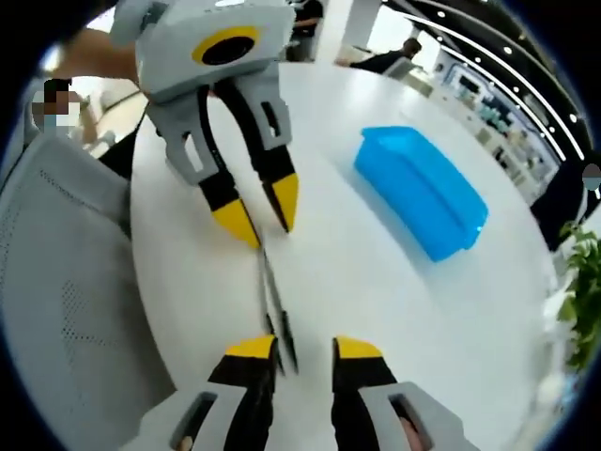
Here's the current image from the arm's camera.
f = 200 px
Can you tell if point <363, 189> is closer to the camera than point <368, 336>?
No.

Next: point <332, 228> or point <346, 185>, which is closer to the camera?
Point <332, 228>.

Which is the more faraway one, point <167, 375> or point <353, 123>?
Point <353, 123>.

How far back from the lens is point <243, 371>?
6.4 cm.

